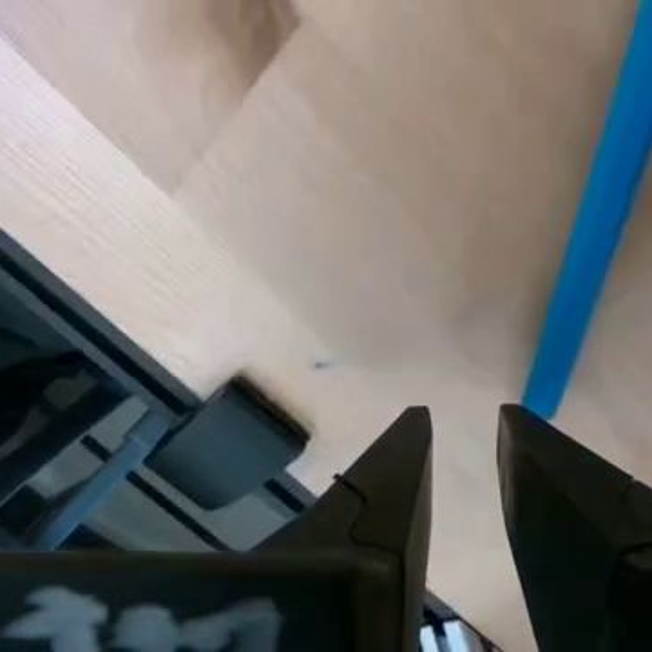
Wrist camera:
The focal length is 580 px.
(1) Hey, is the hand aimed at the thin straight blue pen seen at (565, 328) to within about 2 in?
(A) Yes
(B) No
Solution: A
